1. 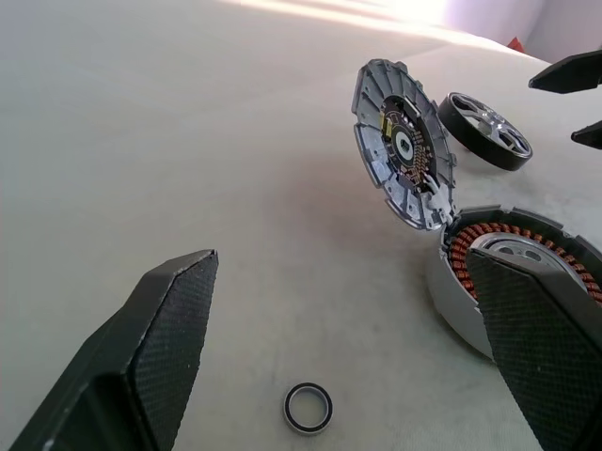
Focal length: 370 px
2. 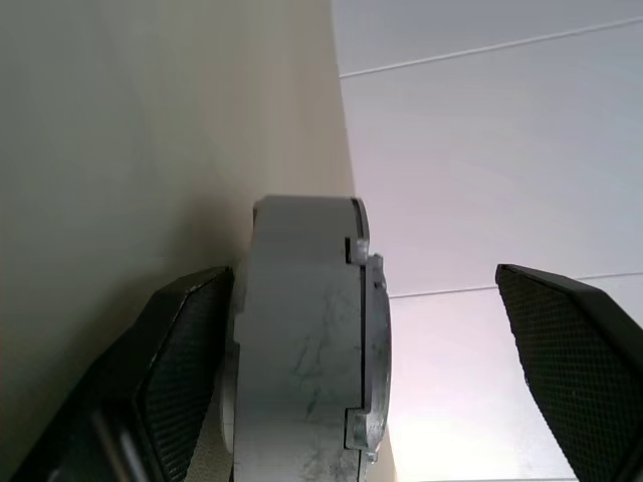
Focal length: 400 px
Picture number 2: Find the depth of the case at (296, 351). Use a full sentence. The case at (296, 351) lies at roughly 2.9 in from the camera.
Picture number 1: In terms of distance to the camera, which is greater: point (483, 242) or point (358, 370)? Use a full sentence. Comparing how far point (483, 242) and point (358, 370) are from the camera, the farther is point (483, 242).
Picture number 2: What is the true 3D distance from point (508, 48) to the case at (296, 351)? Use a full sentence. Measured in 3D, the distance from point (508, 48) to the case at (296, 351) is 26.3 in.
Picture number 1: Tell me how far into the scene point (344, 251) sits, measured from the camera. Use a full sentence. Relative to the camera, point (344, 251) sits at a depth of 8.2 in.
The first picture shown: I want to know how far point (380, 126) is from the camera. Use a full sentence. Point (380, 126) sits 7.2 in from the camera.
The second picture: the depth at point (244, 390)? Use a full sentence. The range from the camera to point (244, 390) is 2.9 in.
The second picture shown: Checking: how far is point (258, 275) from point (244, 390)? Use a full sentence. Point (244, 390) lies at a distance from point (258, 275) of about 0.9 in.
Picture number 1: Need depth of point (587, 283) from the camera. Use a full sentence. The distance from the camera to point (587, 283) is 7.3 in.
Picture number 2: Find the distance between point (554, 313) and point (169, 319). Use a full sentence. A straight line from point (554, 313) to point (169, 319) would be 2.8 in long.
